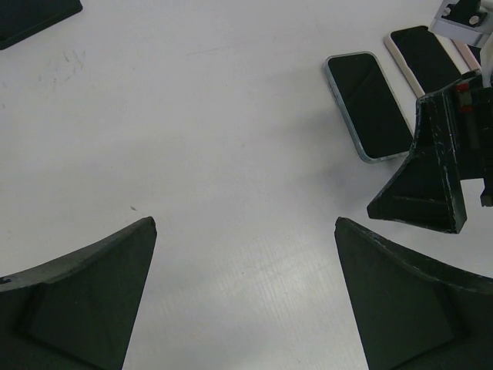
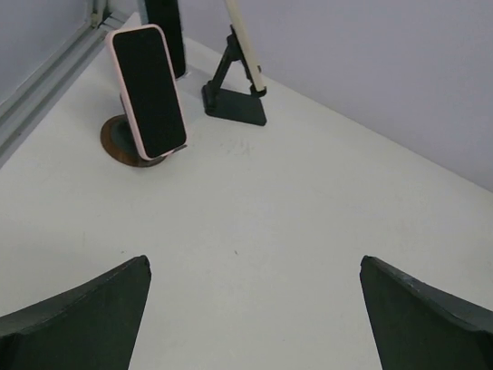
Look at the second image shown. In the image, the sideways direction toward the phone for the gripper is left.
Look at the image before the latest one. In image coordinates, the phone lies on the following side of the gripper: right.
